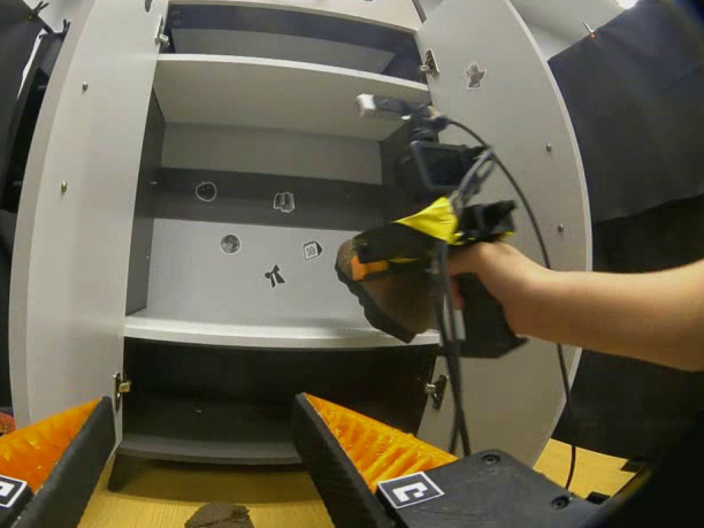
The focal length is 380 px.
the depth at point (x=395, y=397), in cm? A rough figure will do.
Looks like 67 cm.
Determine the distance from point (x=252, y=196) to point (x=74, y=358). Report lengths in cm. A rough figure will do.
My estimate is 54 cm.
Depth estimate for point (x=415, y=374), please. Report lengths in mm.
626 mm or so.
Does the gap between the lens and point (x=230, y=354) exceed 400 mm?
Yes
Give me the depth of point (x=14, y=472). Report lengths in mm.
The depth is 55 mm.
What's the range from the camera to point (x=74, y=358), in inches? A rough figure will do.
Roughly 9 in.
